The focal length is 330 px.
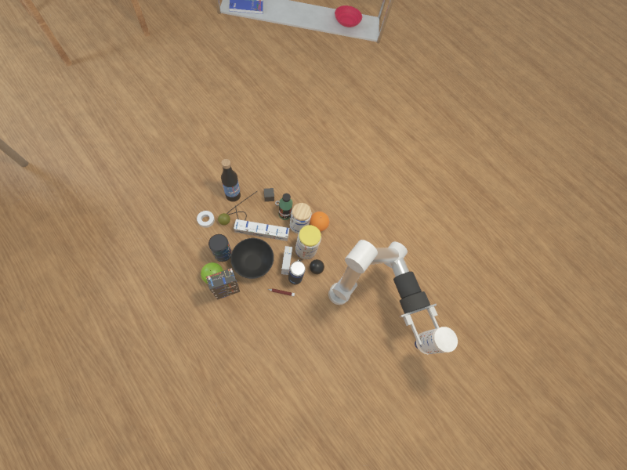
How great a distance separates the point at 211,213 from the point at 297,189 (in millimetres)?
364

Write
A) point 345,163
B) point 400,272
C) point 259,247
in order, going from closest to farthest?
point 400,272 < point 259,247 < point 345,163

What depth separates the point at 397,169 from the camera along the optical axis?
147.9 centimetres

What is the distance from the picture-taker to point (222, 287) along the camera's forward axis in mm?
1057

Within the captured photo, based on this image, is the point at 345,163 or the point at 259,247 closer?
the point at 259,247

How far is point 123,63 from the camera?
4.988ft

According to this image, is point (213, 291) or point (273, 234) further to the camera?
point (273, 234)

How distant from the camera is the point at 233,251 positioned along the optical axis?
119.0cm

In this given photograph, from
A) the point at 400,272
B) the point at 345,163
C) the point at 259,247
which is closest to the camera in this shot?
the point at 400,272

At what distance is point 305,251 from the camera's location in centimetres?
117.6

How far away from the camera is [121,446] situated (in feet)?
3.20

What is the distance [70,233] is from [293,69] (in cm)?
122.2

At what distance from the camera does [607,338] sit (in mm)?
1293

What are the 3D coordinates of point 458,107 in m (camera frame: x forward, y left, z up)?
(1.670, -0.743, 0.651)

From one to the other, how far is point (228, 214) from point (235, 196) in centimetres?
7.7

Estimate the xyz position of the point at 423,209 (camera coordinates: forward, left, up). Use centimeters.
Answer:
(141.5, -47.7, 11.0)

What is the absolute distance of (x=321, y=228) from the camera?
1266mm

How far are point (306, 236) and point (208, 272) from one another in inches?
14.26

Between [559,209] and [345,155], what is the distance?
3.348 feet

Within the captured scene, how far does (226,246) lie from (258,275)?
16.5 centimetres

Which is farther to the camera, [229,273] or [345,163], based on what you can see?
[345,163]

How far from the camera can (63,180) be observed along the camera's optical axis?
126.9 centimetres

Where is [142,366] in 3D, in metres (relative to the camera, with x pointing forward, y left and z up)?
(1.062, 0.557, -0.429)
